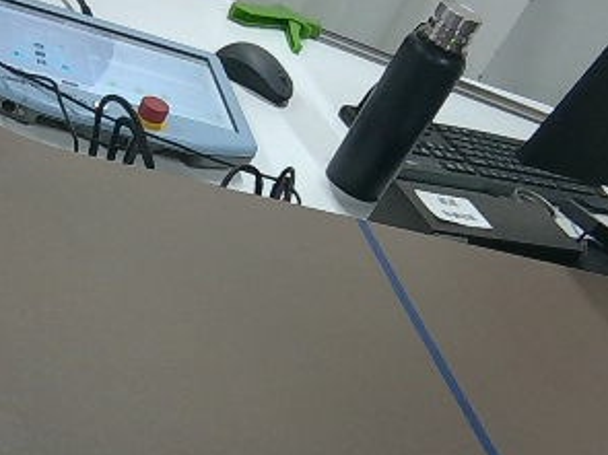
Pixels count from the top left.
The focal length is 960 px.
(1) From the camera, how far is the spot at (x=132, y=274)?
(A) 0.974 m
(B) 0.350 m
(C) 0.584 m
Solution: (C)
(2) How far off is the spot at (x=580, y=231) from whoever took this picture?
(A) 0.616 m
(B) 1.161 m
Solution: (B)
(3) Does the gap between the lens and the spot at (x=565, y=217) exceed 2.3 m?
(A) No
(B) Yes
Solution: (A)
